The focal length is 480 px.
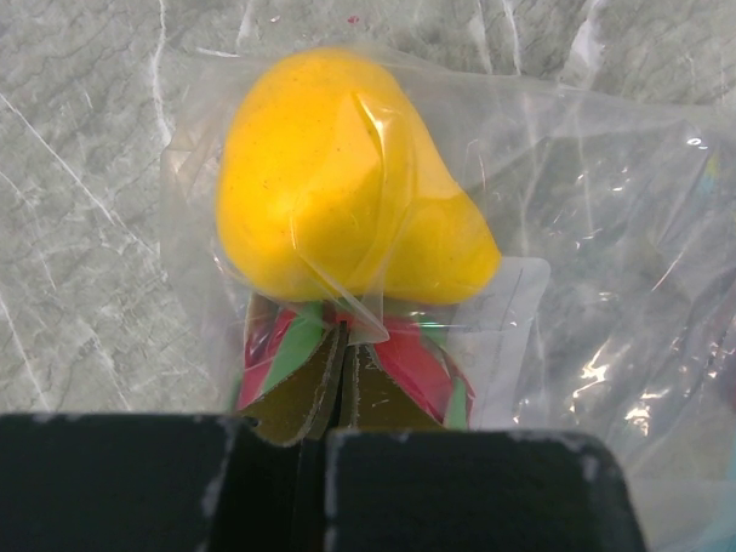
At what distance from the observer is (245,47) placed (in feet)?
0.59

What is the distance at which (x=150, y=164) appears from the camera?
0.19 m

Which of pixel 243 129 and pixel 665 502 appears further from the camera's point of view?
pixel 665 502

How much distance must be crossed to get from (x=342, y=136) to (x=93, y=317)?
15.2 centimetres

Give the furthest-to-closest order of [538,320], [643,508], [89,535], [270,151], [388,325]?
[643,508] > [538,320] > [388,325] > [270,151] > [89,535]

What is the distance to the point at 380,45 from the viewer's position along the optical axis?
0.601ft

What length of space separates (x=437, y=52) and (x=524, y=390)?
6.20 inches

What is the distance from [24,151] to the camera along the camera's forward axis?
0.19 meters

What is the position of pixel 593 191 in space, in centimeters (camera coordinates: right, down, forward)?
(9.7, -3.7, 20.4)

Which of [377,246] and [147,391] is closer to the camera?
[377,246]

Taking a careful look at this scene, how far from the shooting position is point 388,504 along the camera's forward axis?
0.098 feet

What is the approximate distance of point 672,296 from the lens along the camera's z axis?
222 millimetres

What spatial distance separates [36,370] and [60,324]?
0.03 meters

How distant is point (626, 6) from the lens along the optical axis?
0.602ft

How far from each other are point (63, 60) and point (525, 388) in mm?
241

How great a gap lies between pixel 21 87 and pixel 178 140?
6.0cm

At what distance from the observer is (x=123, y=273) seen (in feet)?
0.67

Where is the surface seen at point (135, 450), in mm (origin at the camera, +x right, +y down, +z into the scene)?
(-16, 12, 32)

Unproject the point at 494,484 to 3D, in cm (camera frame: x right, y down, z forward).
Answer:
(0.8, 1.4, 3.1)

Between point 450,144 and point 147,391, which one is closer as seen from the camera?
point 450,144

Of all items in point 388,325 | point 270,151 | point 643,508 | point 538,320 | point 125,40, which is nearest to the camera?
point 270,151

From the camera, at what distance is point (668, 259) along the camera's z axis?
216 mm

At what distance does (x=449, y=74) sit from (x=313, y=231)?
0.10m
